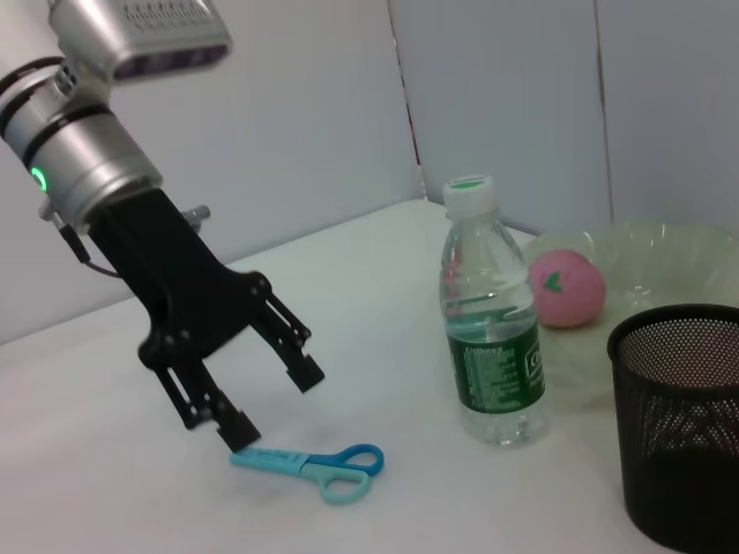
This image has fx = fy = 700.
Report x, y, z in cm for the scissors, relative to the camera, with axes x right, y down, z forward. (-3.8, 12.8, 47.4)
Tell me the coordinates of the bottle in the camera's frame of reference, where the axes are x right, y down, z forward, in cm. (6.7, 1.0, 42.8)
